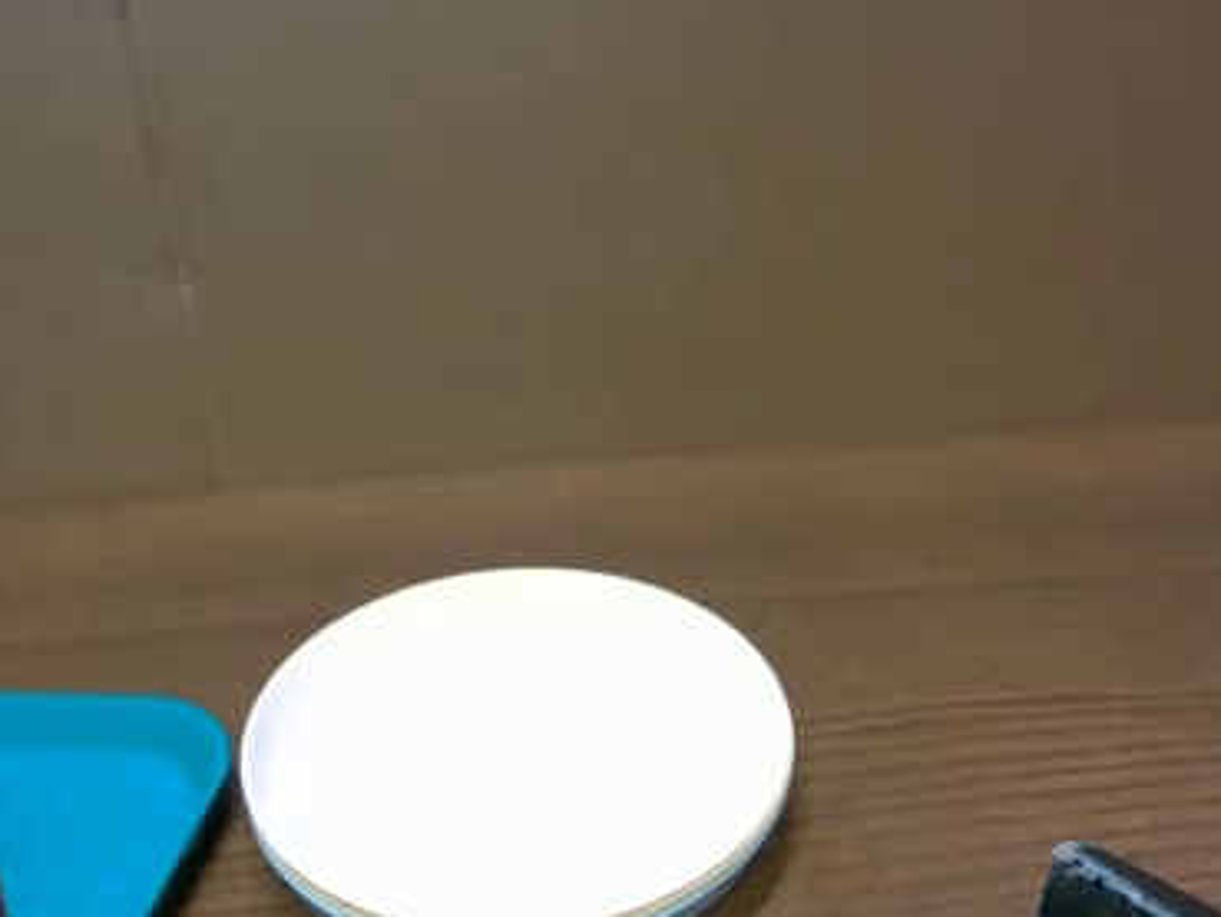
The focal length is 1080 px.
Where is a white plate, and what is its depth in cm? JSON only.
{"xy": [517, 739], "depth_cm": 38.8}
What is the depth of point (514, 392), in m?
0.623
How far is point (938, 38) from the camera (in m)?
0.543
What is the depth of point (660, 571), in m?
0.508
